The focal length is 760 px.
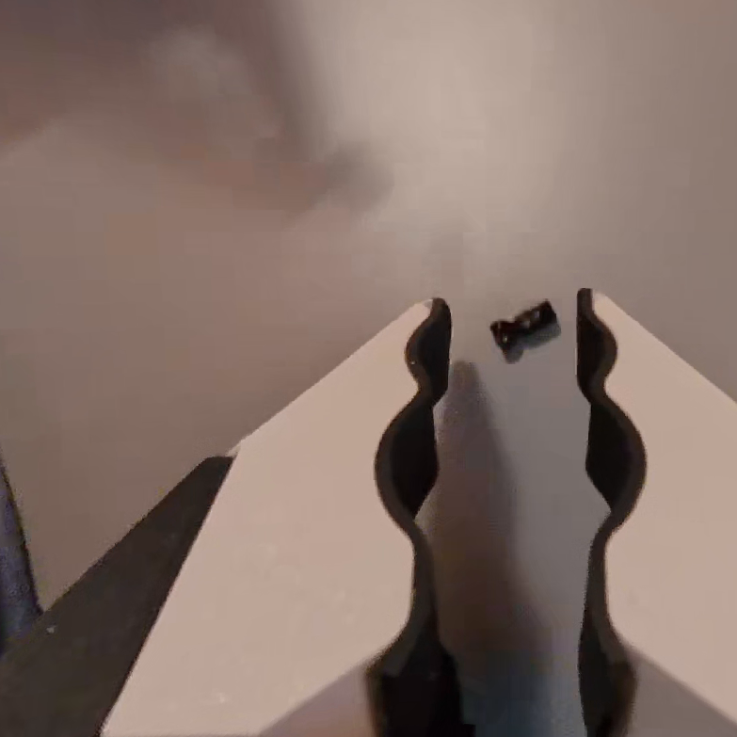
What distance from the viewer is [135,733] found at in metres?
0.068

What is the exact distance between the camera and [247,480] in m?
0.094

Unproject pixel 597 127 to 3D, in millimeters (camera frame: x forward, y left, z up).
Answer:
(167, -53, 55)

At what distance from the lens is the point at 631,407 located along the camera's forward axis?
3.82 inches

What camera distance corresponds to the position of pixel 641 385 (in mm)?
100

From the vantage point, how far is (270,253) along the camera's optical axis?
183 millimetres

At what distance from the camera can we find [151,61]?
0.686 feet

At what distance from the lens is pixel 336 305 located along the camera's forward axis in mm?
174

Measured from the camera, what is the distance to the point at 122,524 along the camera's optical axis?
0.176 m

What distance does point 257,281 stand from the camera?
7.18 inches
